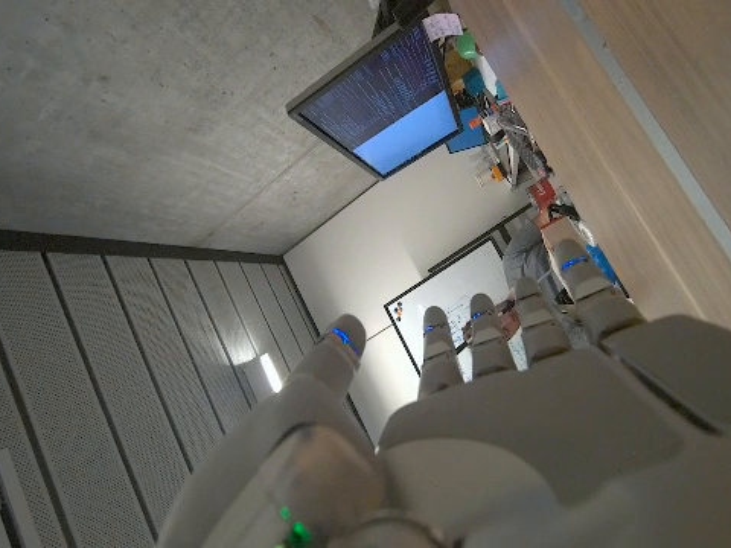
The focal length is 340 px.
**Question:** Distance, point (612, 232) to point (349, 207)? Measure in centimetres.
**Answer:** It's about 225 centimetres.

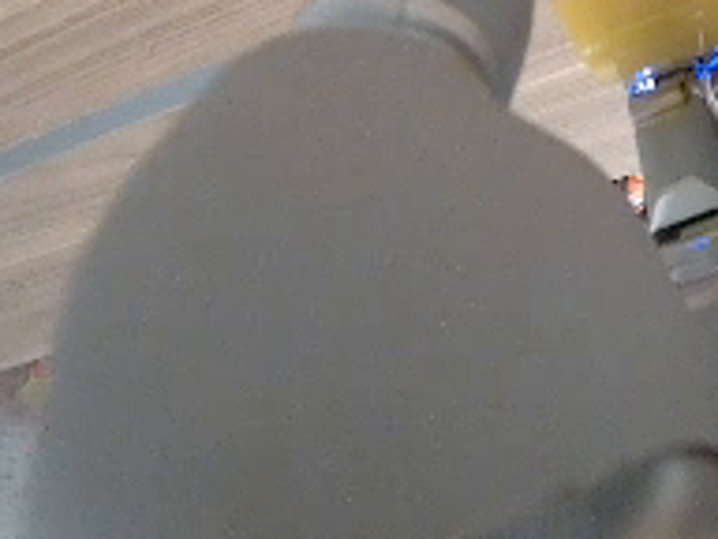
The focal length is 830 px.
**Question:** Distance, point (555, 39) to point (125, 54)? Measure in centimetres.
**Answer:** It's about 18 centimetres.

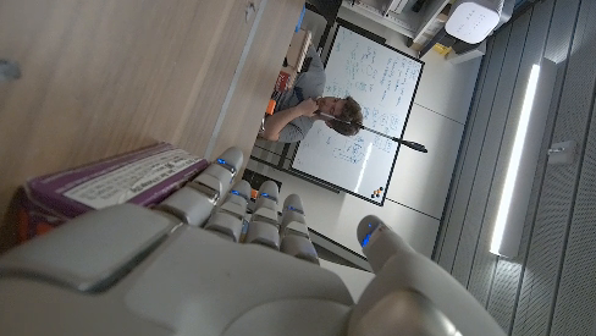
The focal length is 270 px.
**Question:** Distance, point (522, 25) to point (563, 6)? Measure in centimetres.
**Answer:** It's about 34 centimetres.

